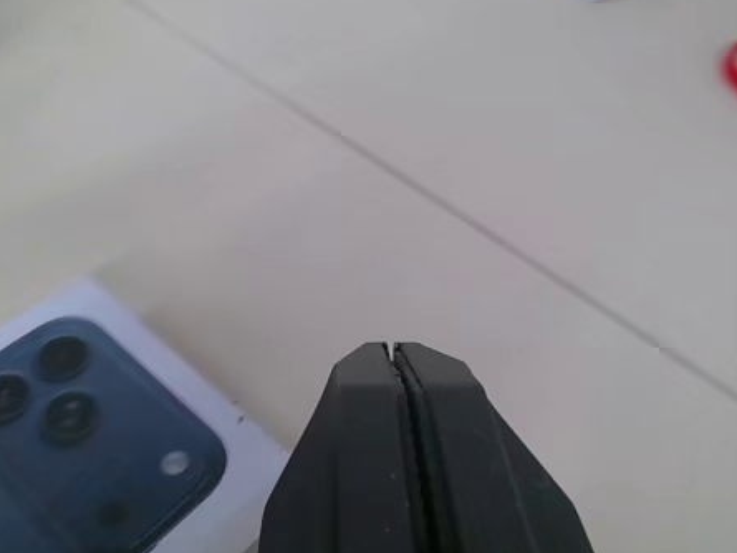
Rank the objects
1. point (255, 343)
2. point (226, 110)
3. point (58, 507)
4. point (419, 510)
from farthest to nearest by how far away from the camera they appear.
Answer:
point (226, 110), point (255, 343), point (58, 507), point (419, 510)

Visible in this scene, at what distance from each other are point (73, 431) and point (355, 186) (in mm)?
160

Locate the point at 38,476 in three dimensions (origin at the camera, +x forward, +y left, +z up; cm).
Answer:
(15.1, 8.0, -4.8)

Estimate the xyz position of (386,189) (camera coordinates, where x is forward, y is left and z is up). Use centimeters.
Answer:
(28.3, -0.7, 3.7)

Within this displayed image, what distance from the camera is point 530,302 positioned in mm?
249

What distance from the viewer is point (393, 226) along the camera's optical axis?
26.8 centimetres

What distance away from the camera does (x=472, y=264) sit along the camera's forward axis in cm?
25.9

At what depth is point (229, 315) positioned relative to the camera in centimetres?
22.1

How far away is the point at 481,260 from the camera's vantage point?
261 mm

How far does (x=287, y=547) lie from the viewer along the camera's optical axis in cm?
5.9

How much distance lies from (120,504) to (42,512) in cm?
1.8

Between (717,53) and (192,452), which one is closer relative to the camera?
(192,452)

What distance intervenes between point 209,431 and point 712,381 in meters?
0.177

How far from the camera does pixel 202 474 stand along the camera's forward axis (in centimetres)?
15.7

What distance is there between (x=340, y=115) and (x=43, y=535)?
0.745 ft

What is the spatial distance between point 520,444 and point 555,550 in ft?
0.047

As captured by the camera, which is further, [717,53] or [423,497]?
[717,53]

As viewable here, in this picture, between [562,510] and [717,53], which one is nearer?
[562,510]

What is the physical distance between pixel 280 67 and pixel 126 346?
7.86 inches

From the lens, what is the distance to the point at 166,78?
31.7 centimetres

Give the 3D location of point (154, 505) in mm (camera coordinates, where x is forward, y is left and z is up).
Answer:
(150, 51, -55)

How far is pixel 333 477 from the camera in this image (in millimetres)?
64

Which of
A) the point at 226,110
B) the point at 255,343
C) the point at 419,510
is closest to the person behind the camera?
the point at 419,510
